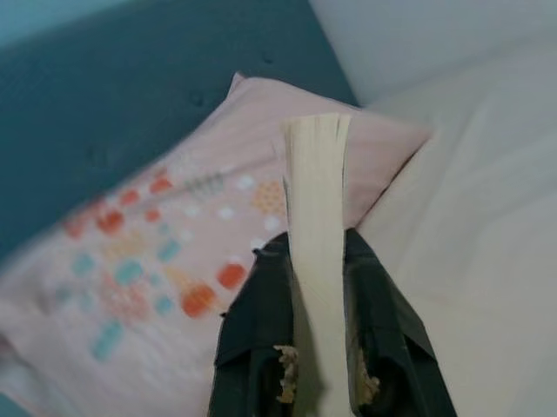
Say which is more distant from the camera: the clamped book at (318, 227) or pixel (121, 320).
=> pixel (121, 320)
